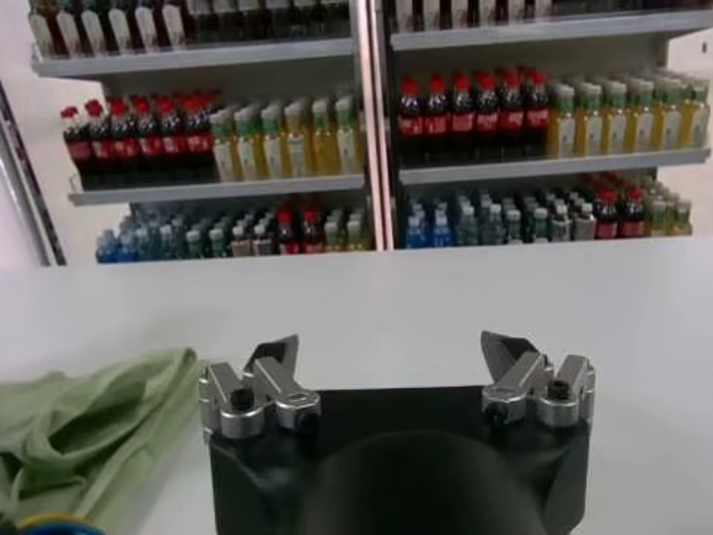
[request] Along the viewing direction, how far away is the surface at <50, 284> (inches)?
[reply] Its depth is about 23.9 in.
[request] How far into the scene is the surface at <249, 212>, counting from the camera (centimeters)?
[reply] Depth: 167.4 cm.
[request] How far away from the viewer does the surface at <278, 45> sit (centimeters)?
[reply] 129.3 cm, roughly.
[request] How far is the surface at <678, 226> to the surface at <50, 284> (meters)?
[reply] It's about 1.505 m.
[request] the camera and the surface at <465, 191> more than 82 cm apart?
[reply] Yes.
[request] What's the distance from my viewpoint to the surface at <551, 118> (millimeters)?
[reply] Roughly 1304 mm from the viewpoint.
